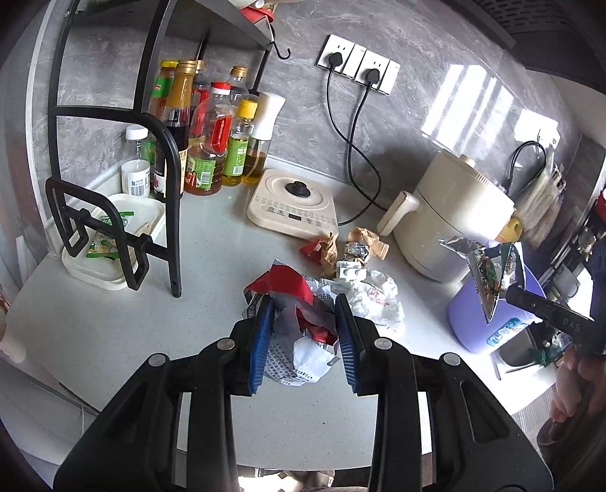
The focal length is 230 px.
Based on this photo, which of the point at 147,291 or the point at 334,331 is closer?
the point at 334,331

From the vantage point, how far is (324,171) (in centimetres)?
56.9

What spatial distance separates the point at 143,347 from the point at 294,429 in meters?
0.176

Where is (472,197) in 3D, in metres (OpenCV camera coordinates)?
(0.316, -0.083, 0.341)

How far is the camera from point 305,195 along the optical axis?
1.604 feet

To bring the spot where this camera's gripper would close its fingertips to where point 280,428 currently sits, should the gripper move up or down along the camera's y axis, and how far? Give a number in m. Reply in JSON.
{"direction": "down", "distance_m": 0.148}

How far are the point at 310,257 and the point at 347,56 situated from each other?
43.8 cm

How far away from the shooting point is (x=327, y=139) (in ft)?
1.695

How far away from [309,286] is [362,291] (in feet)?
0.675

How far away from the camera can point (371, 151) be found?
528 mm

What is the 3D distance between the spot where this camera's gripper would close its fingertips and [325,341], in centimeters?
2.9

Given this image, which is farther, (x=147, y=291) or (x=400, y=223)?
(x=400, y=223)

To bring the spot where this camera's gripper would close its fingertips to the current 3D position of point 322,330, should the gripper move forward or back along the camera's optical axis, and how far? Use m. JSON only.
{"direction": "back", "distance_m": 0.021}

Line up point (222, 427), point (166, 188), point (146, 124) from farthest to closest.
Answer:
point (166, 188) > point (146, 124) > point (222, 427)

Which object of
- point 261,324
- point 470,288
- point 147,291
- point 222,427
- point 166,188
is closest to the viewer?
point 222,427

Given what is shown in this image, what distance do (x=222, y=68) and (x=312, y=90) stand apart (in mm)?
218

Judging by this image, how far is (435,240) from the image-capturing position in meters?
0.414

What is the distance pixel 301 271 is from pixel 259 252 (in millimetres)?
71

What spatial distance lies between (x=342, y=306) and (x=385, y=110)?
20.56 inches

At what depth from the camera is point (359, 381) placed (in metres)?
0.066

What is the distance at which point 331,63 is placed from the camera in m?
0.386

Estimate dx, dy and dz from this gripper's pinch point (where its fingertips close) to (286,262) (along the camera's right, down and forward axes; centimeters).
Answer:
(-2.4, -0.4, 23.0)

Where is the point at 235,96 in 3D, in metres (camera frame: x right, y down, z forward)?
(-0.130, -0.285, 0.376)

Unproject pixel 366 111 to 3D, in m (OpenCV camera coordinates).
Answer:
(0.149, -0.306, 0.466)

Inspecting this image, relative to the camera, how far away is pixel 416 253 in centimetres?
45.1

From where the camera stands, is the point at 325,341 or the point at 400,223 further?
the point at 400,223

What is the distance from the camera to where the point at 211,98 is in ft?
1.053
